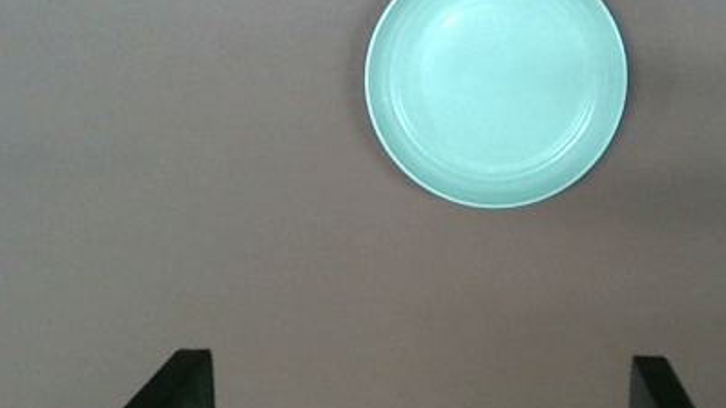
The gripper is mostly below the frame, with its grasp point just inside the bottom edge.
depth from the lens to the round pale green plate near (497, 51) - 55.6 cm
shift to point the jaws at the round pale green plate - Right 3.1 cm / up 8.3 cm
